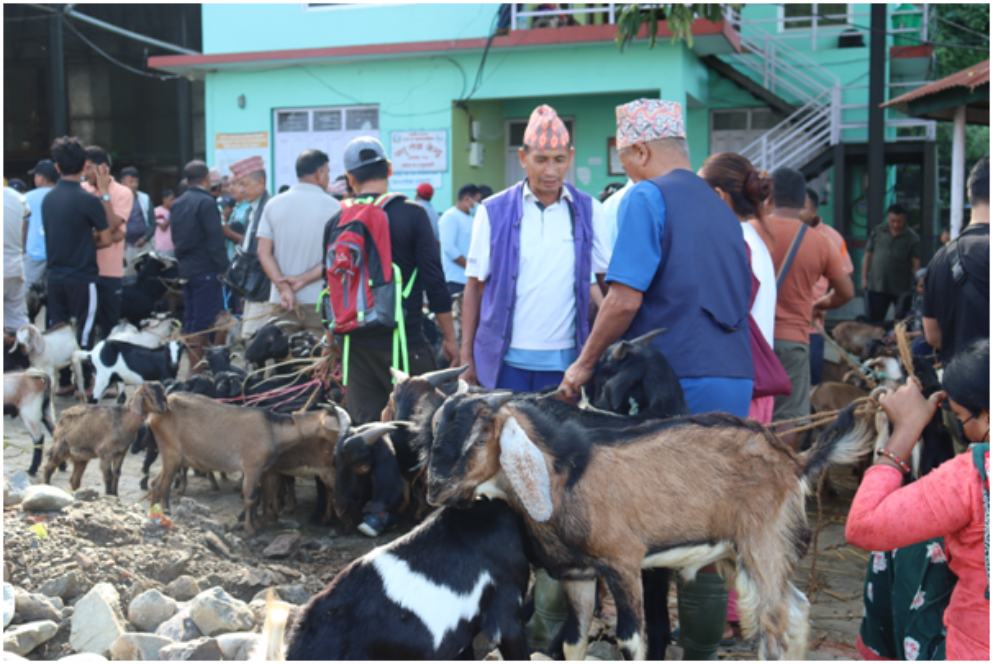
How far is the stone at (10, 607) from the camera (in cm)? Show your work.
Opposite edges: (5, 581), (5, 628)
True size ≈ 18.9 cm
Size in the image = 628 - 581 = 47 px
Focal length ≈ 850 px
Depth = focal length * true size / size in the image = 850 * 18.9 / 47 = 341.8 cm
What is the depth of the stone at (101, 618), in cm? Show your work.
Opposite edges: (103, 582), (103, 655)
True size ≈ 29.5 cm
Size in the image = 655 - 582 = 73 px
Depth = focal length * true size / size in the image = 850 * 29.5 / 73 = 343.5 cm
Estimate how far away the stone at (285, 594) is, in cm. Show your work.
Opposite edges: (254, 595), (312, 594)
True size ≈ 26.9 cm
Size in the image = sqrt((312 - 254)^2 + (595 - 594)^2) = 58 px
Depth = focal length * true size / size in the image = 850 * 26.9 / 58 = 394.2 cm
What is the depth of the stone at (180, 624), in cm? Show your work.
Opposite edges: (155, 633), (190, 617)
True size ≈ 15.6 cm
Size in the image = sqrt((190 - 155)^2 + (633 - 617)^2) = 38 px
Depth = focal length * true size / size in the image = 850 * 15.6 / 38 = 348.9 cm
